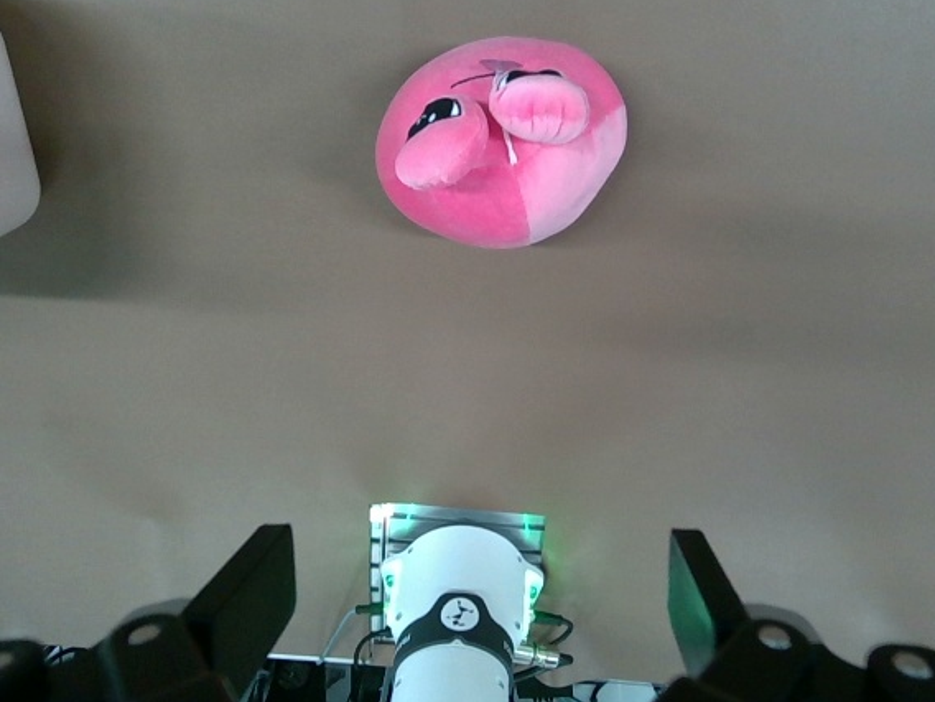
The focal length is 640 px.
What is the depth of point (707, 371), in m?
0.635
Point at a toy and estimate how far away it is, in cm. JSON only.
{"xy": [502, 135], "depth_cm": 37.8}
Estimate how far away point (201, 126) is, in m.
0.527
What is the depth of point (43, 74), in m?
0.508
